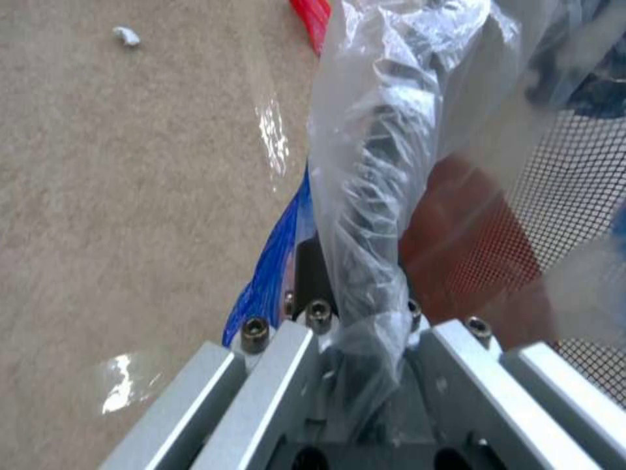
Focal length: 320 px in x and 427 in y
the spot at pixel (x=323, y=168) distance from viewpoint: 104 mm
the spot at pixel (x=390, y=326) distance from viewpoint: 90 mm
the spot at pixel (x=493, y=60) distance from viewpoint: 113 mm
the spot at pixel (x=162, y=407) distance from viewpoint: 68 mm
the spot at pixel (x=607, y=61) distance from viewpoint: 136 mm
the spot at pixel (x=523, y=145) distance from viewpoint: 174 mm
